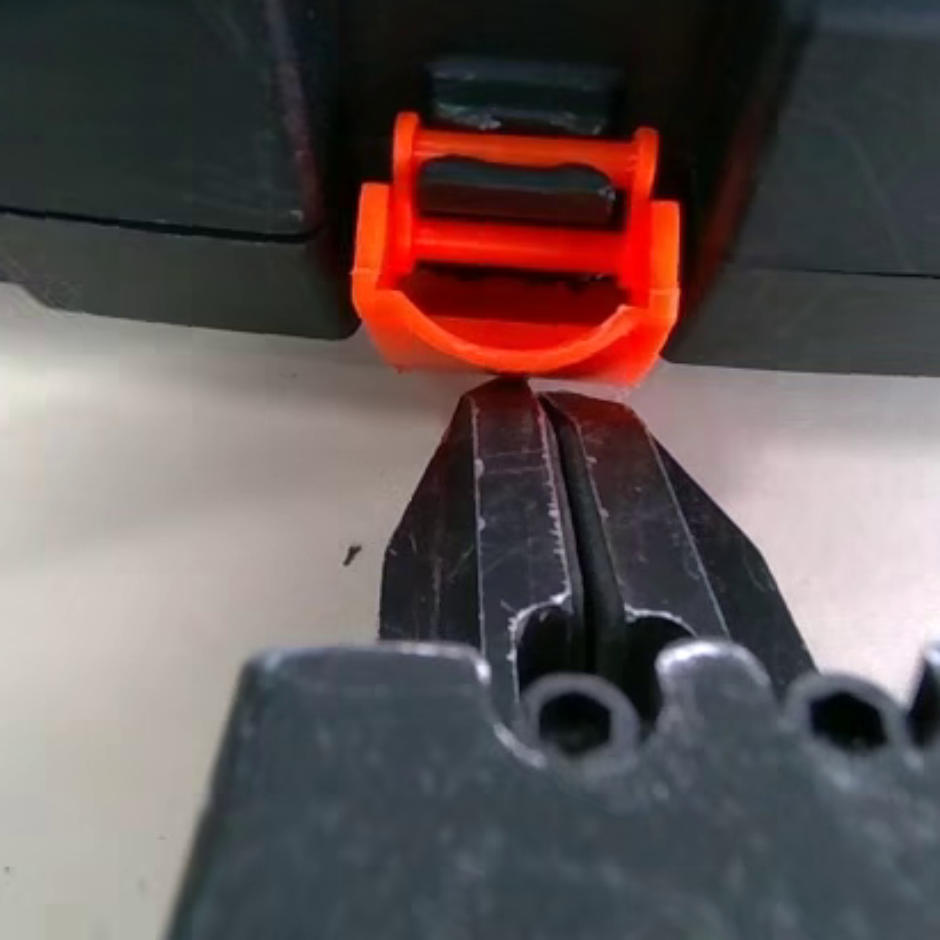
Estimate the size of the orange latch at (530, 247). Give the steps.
Real size ≈ 2.6 cm
Edge pixels: (357, 237), (677, 257)
Size in the image = √((677 - 357)² + (257 - 237)²) = 321 px
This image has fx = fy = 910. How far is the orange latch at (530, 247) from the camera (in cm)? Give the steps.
Distance from the camera = focal length · real size / size in the image = 910 · 2.6 / 321 = 7.4 cm
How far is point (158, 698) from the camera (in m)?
0.096
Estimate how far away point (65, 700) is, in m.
0.096
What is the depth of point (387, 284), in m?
0.073
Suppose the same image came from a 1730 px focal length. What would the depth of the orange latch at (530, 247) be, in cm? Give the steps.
Distance from the camera = focal length · real size / size in the image = 1730 · 2.6 / 321 = 14.0 cm
